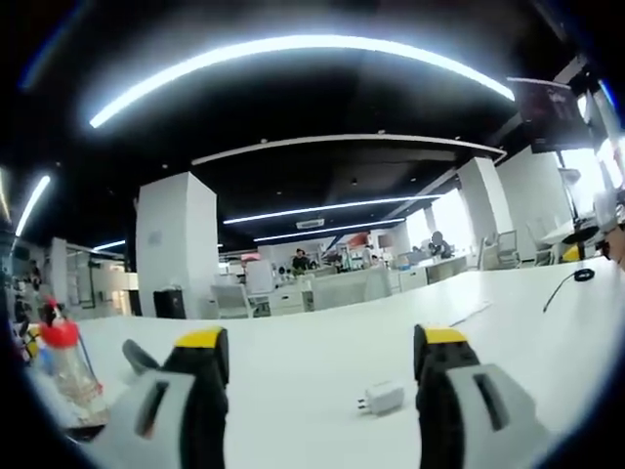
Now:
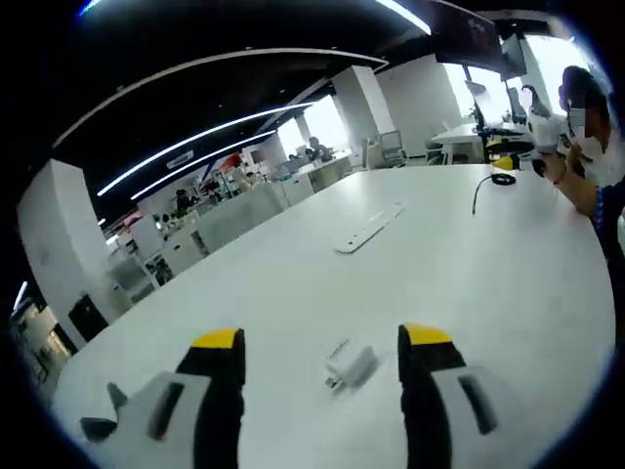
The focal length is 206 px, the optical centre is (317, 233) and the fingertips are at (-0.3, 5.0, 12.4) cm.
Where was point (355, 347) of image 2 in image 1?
[390, 386]
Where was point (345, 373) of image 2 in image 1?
[374, 399]
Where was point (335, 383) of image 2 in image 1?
[363, 406]
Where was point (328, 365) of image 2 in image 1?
[366, 391]
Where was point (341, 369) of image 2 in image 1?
[372, 396]
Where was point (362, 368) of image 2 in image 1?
[390, 405]
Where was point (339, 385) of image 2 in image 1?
[366, 410]
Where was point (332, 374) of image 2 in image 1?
[364, 398]
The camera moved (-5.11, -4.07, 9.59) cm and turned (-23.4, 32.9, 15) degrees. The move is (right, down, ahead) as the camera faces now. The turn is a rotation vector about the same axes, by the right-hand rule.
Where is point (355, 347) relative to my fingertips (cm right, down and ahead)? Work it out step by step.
Match in image 1: (390, 386)
Lens distortion: too large to triangulate
Depth ≈ 19.7 cm
Right of the camera ≈ 4.2 cm
Down from the camera ≈ 12.4 cm
Offset = (right, down, depth) − fingertips = (4.2, 12.4, 19.7) − (-0.3, 5.0, 12.4) = (4.5, 7.4, 7.3) cm
Between the fingers? no
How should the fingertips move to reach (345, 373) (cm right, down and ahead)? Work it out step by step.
Match in image 1: (374, 399)
Lens distortion: too large to triangulate
Depth ≈ 17.5 cm
Right of the camera ≈ 2.8 cm
Down from the camera ≈ 14.4 cm
Offset = (right, down, depth) − fingertips = (2.8, 14.4, 17.5) − (-0.3, 5.0, 12.4) = (3.1, 9.4, 5.1) cm
Between the fingers? no
